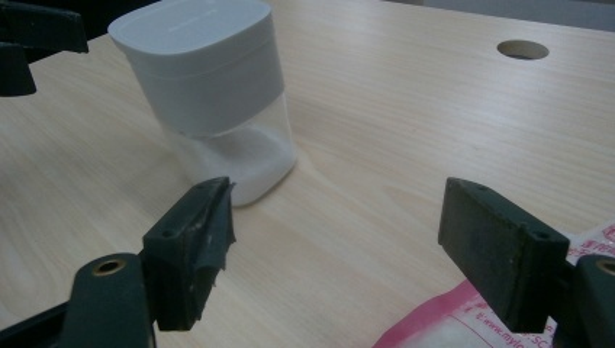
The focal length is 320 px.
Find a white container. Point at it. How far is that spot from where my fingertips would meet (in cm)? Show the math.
Where the fingertips would meet: pixel (332, 192), depth ~ 11.2 cm
White container: pixel (197, 44), depth ~ 15.0 cm
Forward = object depth - fingertip depth = 15.0 - 11.2 = 3.8 cm
Right of the fingertips ~ -6.1 cm
Down from the fingertips ~ -6.9 cm
Total distance = sqrt(forward**2 + right**2 + down**2) = sqrt(3.8**2 + (-6.1)**2 + (-6.9)**2) = 10.0 cm
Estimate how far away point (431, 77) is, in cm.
32.6
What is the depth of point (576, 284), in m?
0.061
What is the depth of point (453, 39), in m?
0.385
